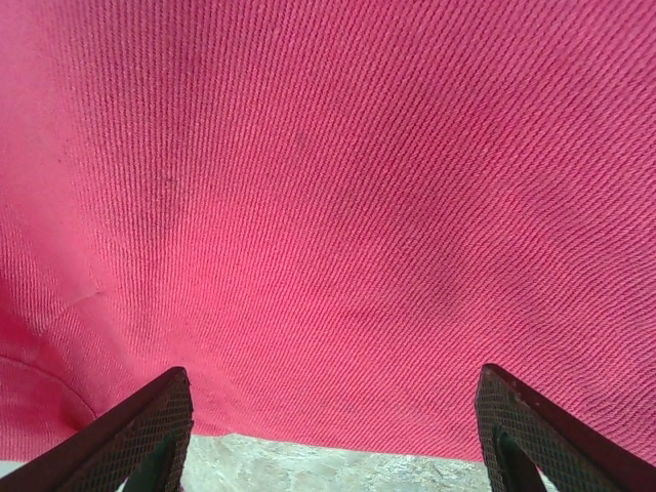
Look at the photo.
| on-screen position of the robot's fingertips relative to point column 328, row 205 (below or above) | below |
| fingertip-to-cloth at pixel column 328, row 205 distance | 4.7 cm |
